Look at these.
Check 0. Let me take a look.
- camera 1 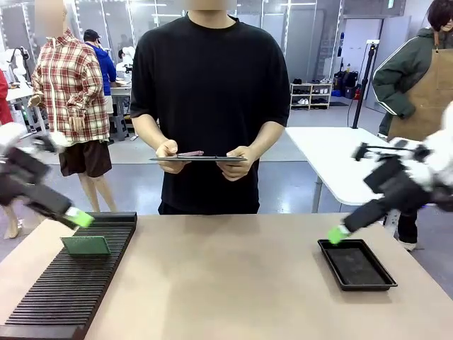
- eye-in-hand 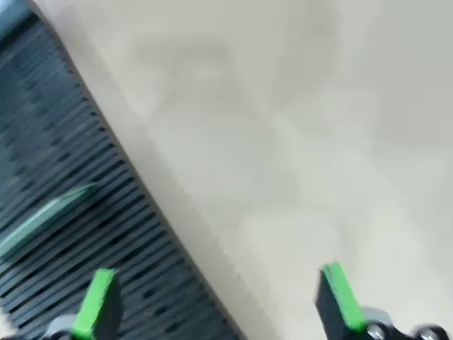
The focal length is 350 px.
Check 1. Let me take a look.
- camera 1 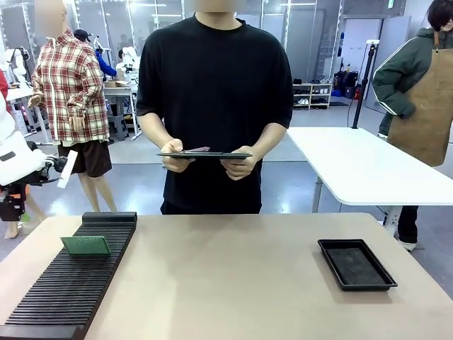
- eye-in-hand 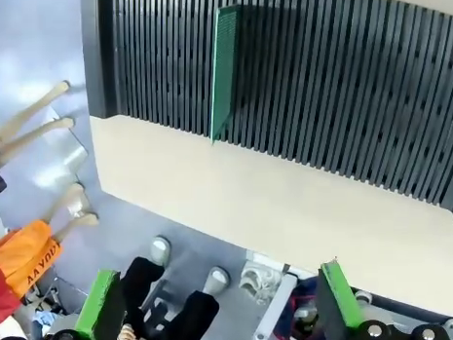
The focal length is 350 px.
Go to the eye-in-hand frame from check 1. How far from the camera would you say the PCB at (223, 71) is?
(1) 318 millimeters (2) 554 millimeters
(1)

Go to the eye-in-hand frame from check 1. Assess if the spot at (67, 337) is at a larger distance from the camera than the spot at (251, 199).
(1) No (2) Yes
(1)

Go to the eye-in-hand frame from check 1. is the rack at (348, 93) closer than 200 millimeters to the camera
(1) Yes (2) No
(2)

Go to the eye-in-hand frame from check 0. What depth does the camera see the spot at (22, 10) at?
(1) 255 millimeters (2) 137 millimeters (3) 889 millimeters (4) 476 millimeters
(1)

